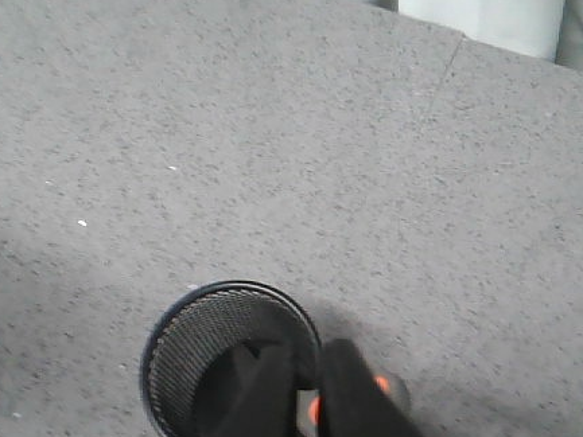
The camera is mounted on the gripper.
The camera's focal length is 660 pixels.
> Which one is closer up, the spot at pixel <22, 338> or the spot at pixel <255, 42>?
the spot at pixel <22, 338>
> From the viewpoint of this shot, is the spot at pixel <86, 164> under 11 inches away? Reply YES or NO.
NO
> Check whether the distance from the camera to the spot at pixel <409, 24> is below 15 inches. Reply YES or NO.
NO
